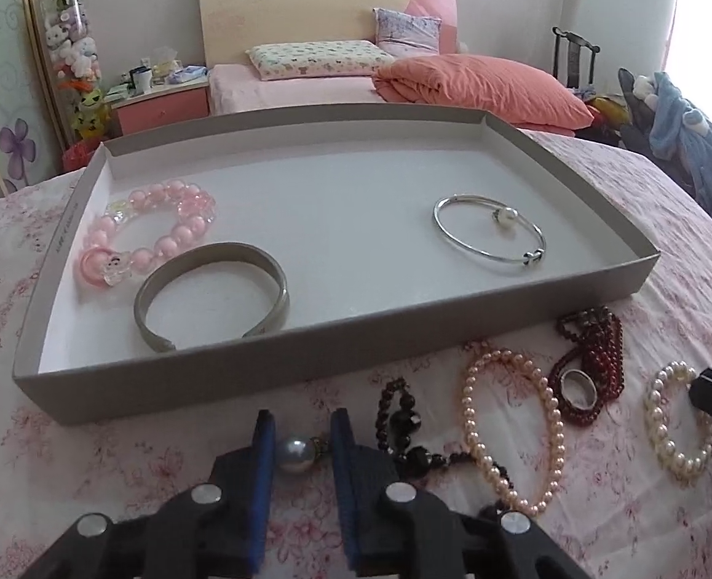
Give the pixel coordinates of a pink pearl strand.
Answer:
(513,421)

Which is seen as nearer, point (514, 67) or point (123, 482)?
point (123, 482)

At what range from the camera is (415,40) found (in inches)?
70.53

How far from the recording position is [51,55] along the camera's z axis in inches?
43.30

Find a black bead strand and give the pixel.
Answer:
(403,421)

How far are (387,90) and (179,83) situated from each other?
3.158ft

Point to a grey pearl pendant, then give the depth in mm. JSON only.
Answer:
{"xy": [294, 454], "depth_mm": 112}

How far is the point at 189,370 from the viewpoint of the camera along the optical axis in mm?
107

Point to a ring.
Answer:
[579, 387]

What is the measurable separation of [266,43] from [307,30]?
230mm

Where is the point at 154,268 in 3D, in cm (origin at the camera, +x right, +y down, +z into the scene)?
(-9.5, -1.2, 16.1)

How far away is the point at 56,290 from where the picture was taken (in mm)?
129

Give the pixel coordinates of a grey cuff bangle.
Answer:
(213, 295)

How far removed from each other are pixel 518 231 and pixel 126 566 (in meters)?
0.25

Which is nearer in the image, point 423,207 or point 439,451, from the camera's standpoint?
point 439,451

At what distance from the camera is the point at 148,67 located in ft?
4.80

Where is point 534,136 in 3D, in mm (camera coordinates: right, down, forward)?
(214, -183, 387)

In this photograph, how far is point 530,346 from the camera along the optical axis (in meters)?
0.16

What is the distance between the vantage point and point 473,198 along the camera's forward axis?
9.48 inches

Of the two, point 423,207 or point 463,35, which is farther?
point 463,35

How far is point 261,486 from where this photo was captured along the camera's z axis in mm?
77

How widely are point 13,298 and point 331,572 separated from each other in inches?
8.43

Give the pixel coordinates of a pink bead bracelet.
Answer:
[147,234]
